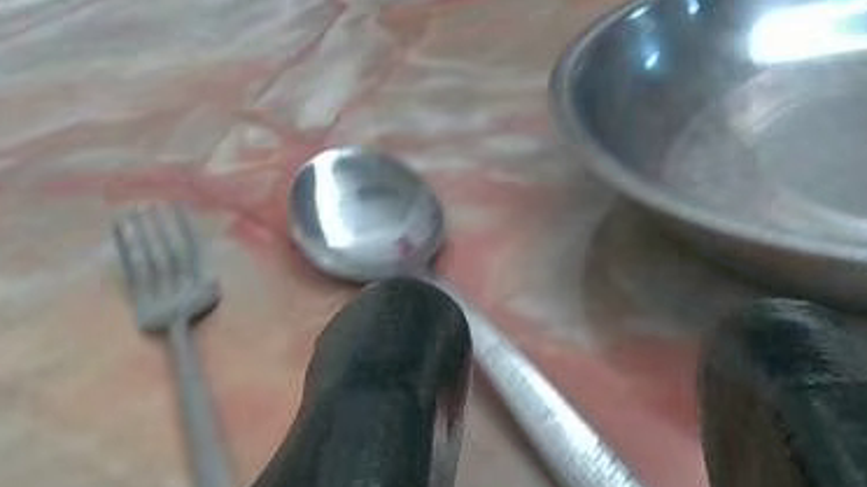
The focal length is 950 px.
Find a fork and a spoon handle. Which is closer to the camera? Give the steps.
Fork: pixel (171, 283), depth ≈ 26.7 cm
Spoon handle: pixel (595, 481), depth ≈ 18.0 cm
Depths: 18.0 < 26.7
Closer: spoon handle
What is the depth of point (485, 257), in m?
0.253
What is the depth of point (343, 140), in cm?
33.4
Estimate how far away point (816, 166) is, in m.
0.256
